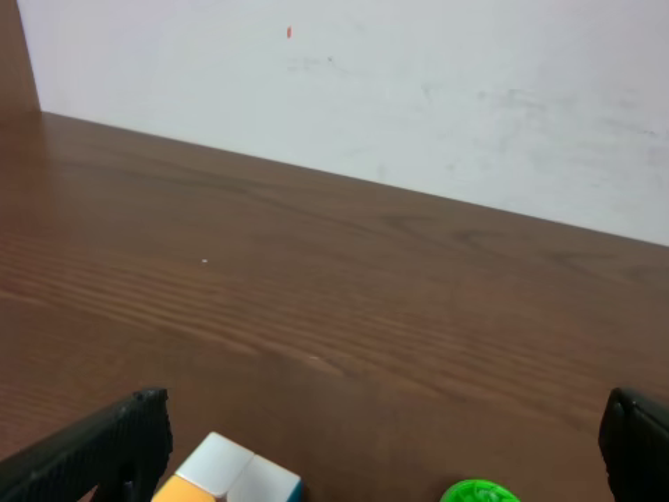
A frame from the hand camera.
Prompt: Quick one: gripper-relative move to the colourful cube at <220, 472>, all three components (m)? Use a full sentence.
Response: From the current fingertip position, the colourful cube at <220, 472> is reached by moving 0.069 m left, 0.101 m down and 0.063 m forward.

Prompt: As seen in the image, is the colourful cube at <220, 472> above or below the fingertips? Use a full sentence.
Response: In the image, the colourful cube at <220, 472> is below the fingertips.

